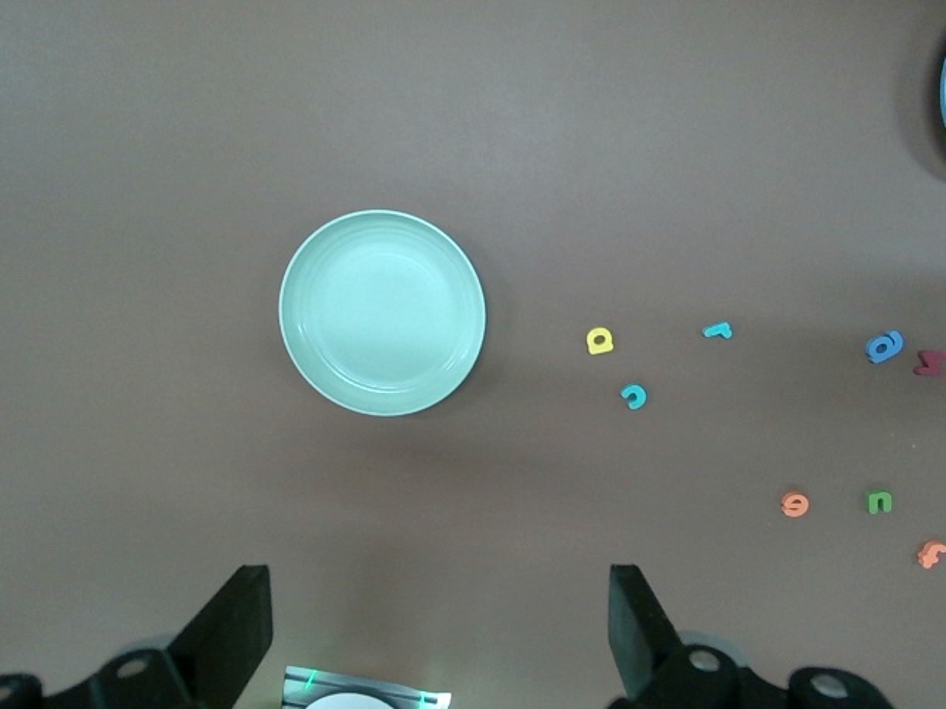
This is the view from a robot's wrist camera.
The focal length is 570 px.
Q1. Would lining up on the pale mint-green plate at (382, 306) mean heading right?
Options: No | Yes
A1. No

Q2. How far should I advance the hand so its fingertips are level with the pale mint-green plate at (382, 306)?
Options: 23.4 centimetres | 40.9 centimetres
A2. 40.9 centimetres

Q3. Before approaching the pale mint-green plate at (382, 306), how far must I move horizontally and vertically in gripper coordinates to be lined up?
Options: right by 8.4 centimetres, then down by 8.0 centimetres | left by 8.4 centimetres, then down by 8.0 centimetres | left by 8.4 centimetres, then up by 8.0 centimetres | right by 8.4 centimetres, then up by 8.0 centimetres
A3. left by 8.4 centimetres, then up by 8.0 centimetres

